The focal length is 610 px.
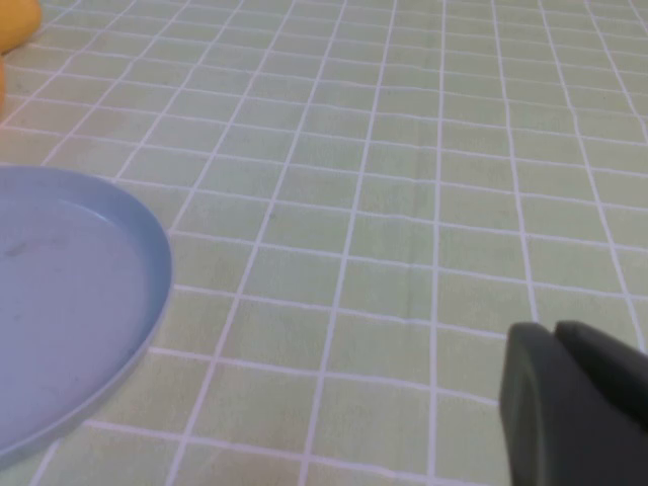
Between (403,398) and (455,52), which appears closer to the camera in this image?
(403,398)

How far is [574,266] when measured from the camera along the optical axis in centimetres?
32.8

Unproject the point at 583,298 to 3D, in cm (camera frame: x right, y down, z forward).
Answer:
(13.2, 2.1, 31.1)

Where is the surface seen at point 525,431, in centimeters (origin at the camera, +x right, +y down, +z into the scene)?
(3.5, 3.0, 10.6)

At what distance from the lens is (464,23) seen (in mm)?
570

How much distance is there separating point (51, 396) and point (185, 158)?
0.181m

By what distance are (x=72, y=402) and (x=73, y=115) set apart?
0.236m

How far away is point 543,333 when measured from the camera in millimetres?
109

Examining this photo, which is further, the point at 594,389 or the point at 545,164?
the point at 545,164

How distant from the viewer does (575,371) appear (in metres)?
0.094

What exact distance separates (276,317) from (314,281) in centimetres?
3.0

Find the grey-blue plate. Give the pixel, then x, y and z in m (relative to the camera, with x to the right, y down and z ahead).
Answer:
(61, 294), at (-0.123, 0.018, 0.291)

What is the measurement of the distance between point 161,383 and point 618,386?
0.204 m

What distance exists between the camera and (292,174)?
1.244ft

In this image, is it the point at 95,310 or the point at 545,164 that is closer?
the point at 95,310

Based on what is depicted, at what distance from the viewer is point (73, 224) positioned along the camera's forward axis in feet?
1.077

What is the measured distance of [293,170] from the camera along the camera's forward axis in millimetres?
382

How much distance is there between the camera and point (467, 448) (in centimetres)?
24.5
